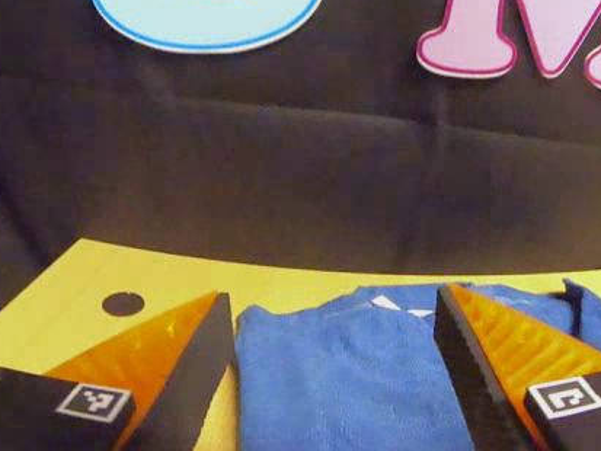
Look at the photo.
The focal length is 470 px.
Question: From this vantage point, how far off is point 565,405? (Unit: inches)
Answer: 3.1 inches

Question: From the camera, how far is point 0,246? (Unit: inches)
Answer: 26.6 inches

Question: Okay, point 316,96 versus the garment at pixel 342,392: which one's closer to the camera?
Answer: the garment at pixel 342,392

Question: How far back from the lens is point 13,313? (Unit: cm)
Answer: 45.9 centimetres

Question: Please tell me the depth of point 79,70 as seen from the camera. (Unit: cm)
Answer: 46.2 centimetres

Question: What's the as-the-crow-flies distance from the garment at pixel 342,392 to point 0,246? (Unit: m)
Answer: 0.619 metres

